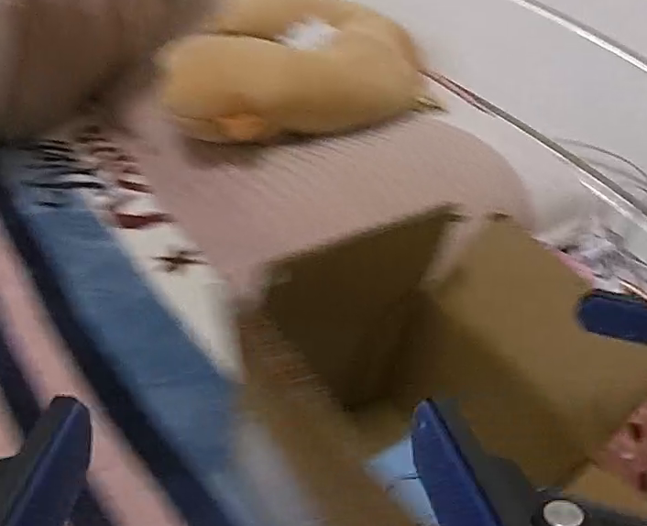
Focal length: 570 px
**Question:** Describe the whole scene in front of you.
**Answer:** An open, brown cardboard box sits in front of me, with dark blue gripper fingers showing at the edges of the view. Behind it is a pinkish, cushion-like surface with a plush yellow-tan object on it, and to the left is a cloth with blue, pink, white and dark stripes. The picture is blurry, and a pale surface fills the upper right.

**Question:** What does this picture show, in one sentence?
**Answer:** It is a blurry view, past dark blue gripper fingers, of an open cardboard box beside striped fabric, with a soft yellow-tan plush object on a pinkish surface behind.

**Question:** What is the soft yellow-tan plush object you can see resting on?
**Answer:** It is resting on a pinkish, cushion-like surface.

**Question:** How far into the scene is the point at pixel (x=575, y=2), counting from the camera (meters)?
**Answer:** 0.601

